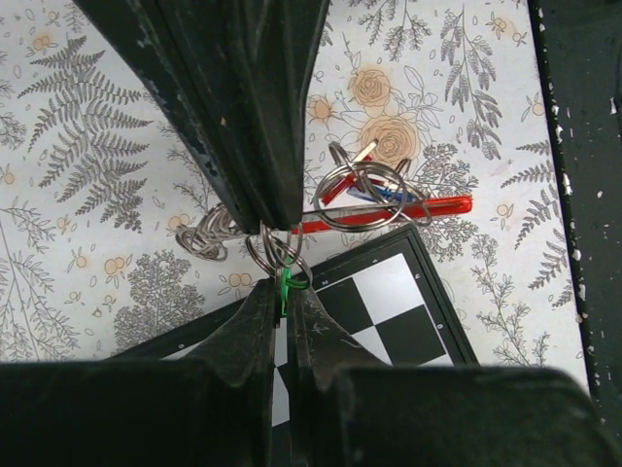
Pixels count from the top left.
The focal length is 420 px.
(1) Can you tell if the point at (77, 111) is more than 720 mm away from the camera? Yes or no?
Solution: No.
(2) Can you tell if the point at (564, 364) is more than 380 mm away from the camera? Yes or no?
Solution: No.
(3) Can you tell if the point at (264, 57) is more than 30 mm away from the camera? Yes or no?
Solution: Yes.
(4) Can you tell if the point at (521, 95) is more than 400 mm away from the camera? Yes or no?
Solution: No.
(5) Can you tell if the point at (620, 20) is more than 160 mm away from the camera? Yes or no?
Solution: Yes.
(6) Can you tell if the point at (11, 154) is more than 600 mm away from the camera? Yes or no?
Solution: No.
